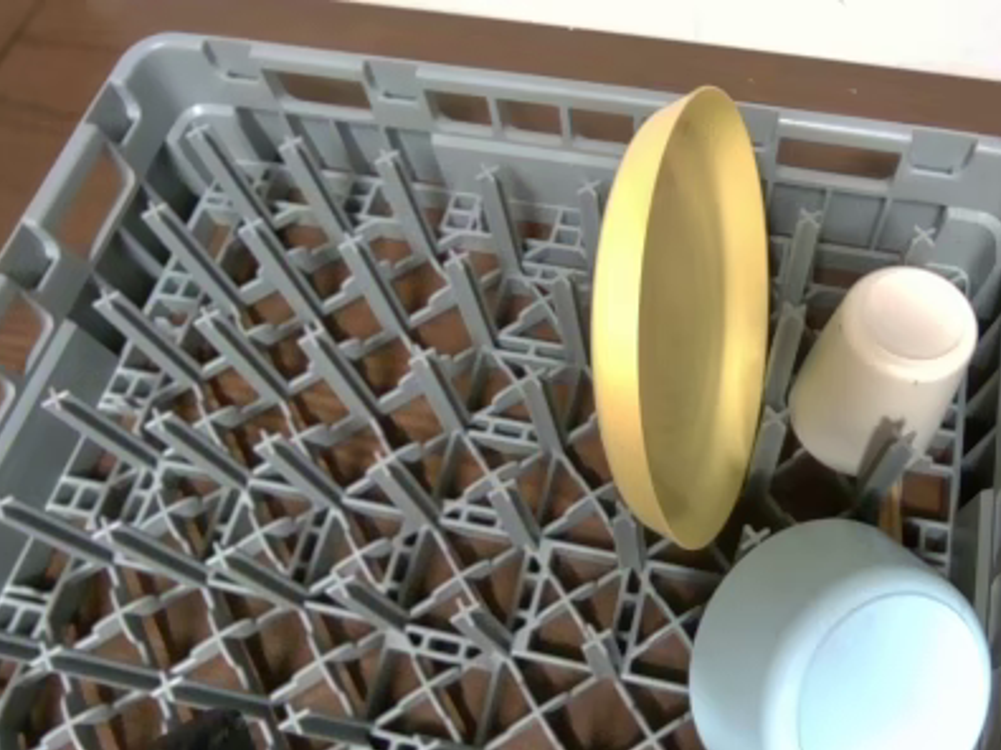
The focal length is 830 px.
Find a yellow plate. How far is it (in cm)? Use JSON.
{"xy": [677, 300], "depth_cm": 37.2}
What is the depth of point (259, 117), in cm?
49.0
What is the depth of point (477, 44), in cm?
57.3
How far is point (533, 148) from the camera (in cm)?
46.0
